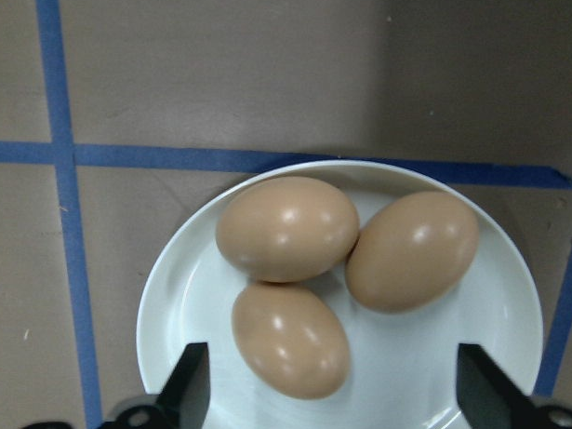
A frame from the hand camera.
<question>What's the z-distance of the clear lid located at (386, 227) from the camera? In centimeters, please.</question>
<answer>not in this picture</answer>
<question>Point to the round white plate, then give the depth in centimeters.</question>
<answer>(411, 366), 21.0 cm</answer>
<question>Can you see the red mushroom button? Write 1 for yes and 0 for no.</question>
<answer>0</answer>
